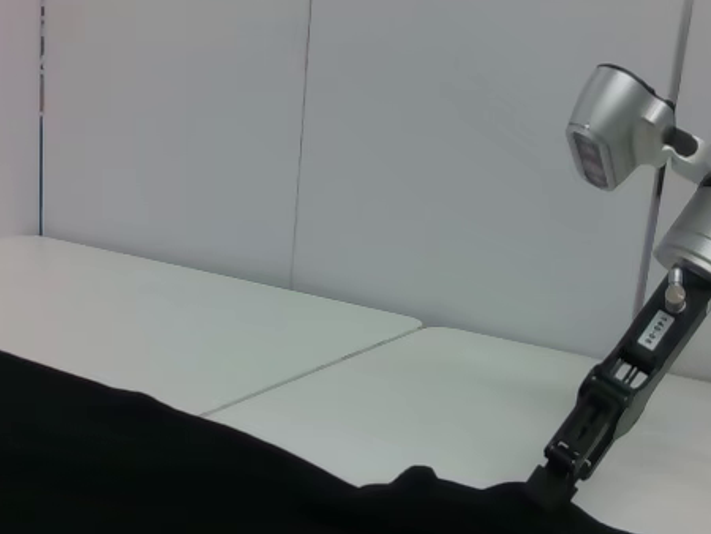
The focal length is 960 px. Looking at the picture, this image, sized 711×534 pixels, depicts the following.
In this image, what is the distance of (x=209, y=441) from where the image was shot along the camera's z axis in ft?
1.949

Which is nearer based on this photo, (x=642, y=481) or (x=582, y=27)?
(x=642, y=481)

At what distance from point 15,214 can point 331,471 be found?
744 millimetres

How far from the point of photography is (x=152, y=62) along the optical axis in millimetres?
1103

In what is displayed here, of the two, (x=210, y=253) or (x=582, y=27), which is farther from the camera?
(x=210, y=253)

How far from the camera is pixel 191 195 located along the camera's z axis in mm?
1108

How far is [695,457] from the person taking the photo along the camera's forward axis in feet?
2.186

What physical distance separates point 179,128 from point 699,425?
64.9 centimetres

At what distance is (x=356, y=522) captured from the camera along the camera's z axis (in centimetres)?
50.7

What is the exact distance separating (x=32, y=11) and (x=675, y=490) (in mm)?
911

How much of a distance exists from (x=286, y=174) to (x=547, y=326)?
0.324m

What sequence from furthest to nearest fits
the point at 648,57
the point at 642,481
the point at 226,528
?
the point at 648,57
the point at 642,481
the point at 226,528

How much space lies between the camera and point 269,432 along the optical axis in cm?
64.1

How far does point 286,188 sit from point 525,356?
326 mm

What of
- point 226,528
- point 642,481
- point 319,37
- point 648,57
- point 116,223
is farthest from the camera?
point 116,223

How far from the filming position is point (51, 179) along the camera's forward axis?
1.205 meters

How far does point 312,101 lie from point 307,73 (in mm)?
29

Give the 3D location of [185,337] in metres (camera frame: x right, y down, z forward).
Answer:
(-0.150, 0.062, 0.843)

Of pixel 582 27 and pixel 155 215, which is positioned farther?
pixel 155 215

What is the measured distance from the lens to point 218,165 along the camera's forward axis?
108.3 centimetres

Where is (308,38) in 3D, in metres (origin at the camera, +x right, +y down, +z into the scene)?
(-0.048, -0.235, 1.002)

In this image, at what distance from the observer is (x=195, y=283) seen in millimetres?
1046

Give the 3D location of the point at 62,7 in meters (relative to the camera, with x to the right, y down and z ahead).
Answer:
(-0.348, -0.308, 1.153)
